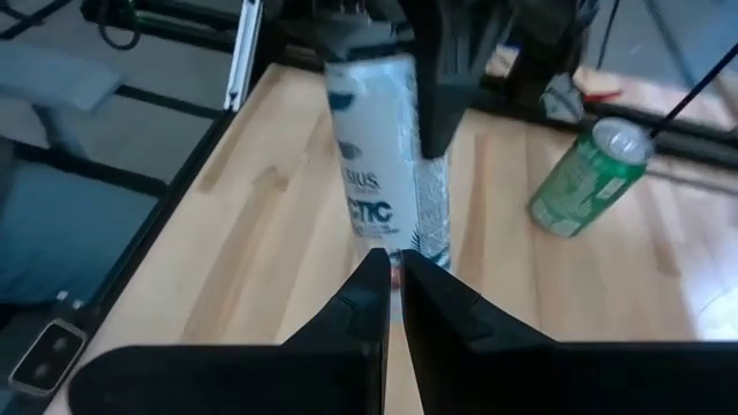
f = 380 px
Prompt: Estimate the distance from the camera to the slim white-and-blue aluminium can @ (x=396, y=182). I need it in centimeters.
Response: 18.1 cm.

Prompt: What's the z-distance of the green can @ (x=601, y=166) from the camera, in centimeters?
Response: 33.1 cm.

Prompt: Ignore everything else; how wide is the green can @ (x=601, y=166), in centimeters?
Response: 6.2 cm.

